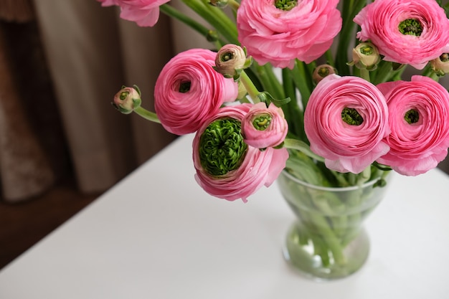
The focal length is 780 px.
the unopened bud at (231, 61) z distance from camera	63 cm.
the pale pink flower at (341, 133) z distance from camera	63 cm.
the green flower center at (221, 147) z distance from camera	64 cm.
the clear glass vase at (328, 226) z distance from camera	88 cm.
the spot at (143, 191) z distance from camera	106 cm.
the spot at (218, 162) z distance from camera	64 cm.
